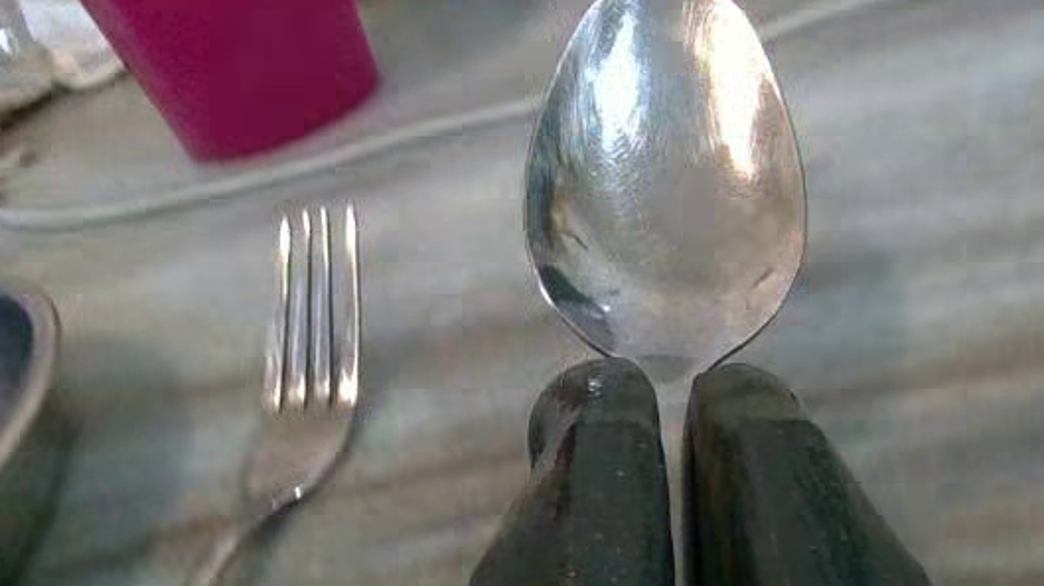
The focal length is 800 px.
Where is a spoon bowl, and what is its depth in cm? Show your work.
Location: (666, 162)
Edges: (523, 205), (795, 146)
Size in the image = √((795 - 523)² + (205 - 146)²) = 278 px
Real size ≈ 4.3 cm
Distance = focal length · real size / size in the image = 800 · 4.3 / 278 = 12.4 cm
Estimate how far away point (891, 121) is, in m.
0.191
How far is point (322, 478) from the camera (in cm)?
14.8
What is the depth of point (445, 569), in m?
0.125
